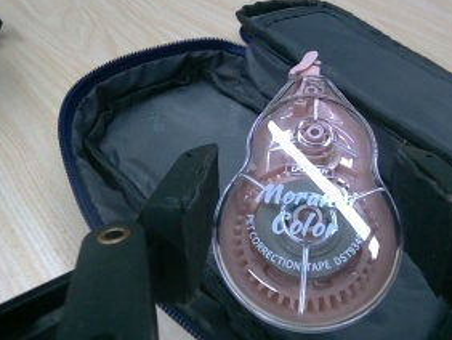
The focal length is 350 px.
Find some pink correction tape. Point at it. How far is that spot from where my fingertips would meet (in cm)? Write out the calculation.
Where the fingertips would meet: at (302, 167), depth ≈ 11.2 cm
Pink correction tape: at (306, 231), depth ≈ 7.7 cm
Forward = object depth - fingertip depth = 7.7 - 11.2 = -3.5 cm
Right of the fingertips ≈ -0.2 cm
Down from the fingertips ≈ 1.2 cm
Total distance = √(forward² + right² + down²) = √((-3.5)² + (-0.2)² + 1.2²) = 3.7 cm
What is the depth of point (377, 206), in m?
0.086
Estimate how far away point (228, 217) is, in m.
0.084
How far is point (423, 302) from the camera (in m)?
0.164
